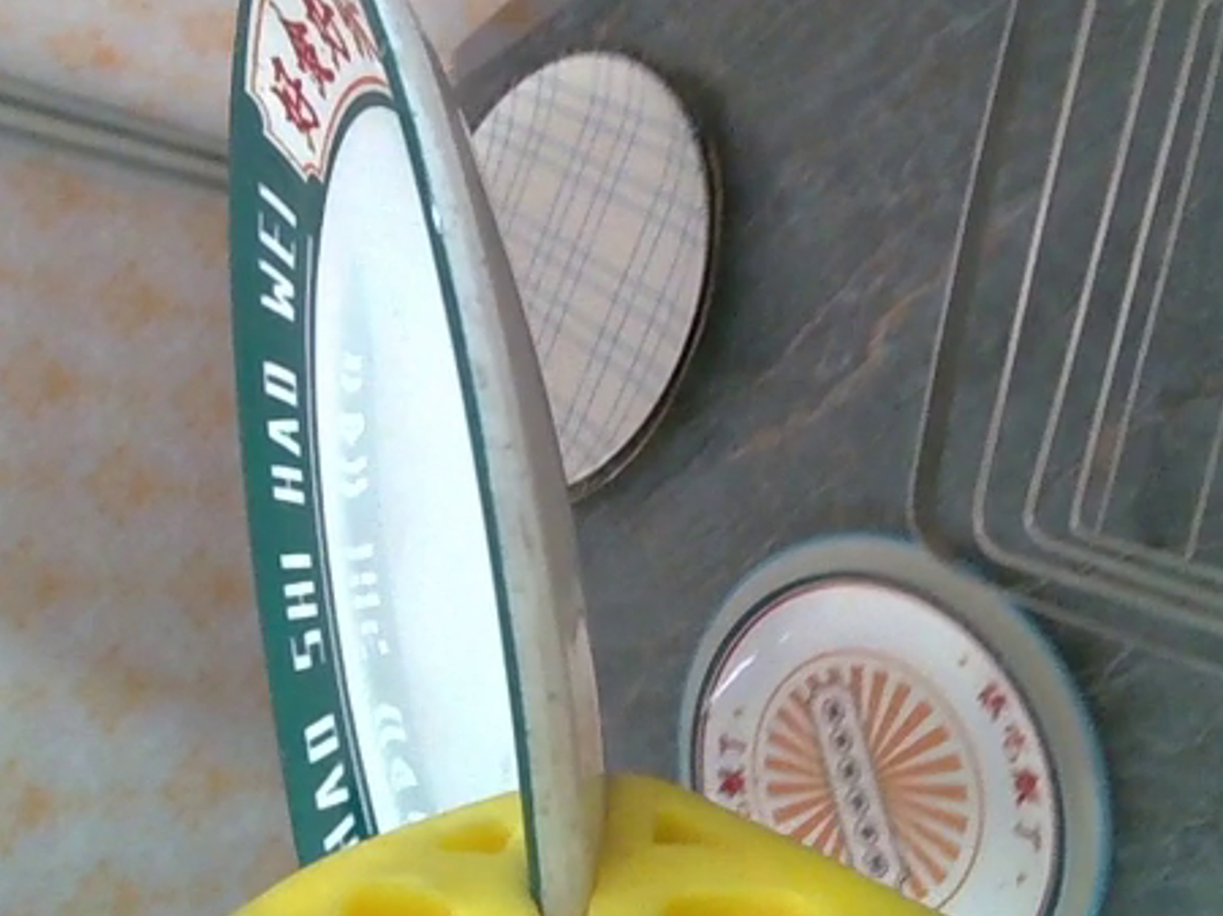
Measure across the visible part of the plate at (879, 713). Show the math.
Actual span ≈ 18.6 cm
Edge pixels: (718, 617), (1106, 842)
Apparent span = √((1106 - 718)² + (842 - 617)²) = 449 px
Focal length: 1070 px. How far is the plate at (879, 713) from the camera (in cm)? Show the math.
Distance = focal length · actual span / apparent span = 1070 · 18.6 / 449 = 44.3 cm
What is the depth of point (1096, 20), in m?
0.422
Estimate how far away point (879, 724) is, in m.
0.447
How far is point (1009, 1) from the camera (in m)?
0.451
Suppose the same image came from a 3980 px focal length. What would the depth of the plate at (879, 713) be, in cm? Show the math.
Distance = focal length · actual span / apparent span = 3980 · 18.6 / 449 = 164.9 cm
